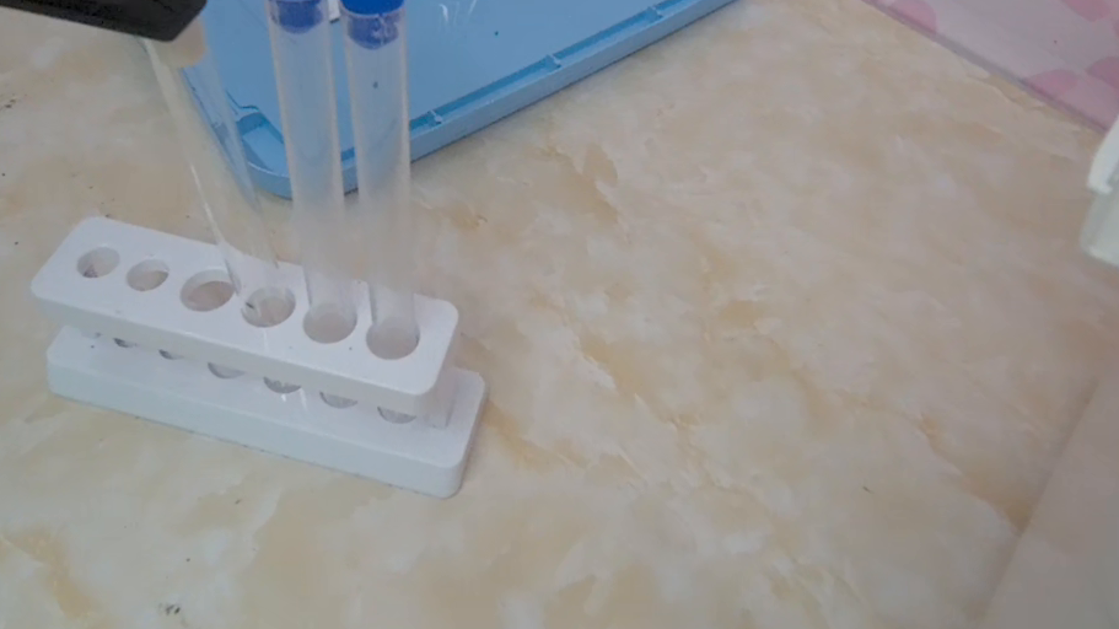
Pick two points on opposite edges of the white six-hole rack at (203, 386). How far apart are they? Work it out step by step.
True span ≈ 15.3 cm
Edge pixels: (30, 290), (481, 409)
Span in pixels = √((481 - 30)² + (409 - 290)²) = 466 px
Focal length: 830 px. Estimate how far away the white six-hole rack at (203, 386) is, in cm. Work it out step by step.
Distance from the camera = focal length · true span / span in pixels = 830 · 15.3 / 466 = 27.3 cm
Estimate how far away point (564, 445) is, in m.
0.302
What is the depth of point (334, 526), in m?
0.279
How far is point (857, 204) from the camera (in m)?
0.389
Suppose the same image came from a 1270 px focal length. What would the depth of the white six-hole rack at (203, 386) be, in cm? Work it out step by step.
Distance from the camera = focal length · true span / span in pixels = 1270 · 15.3 / 466 = 41.7 cm
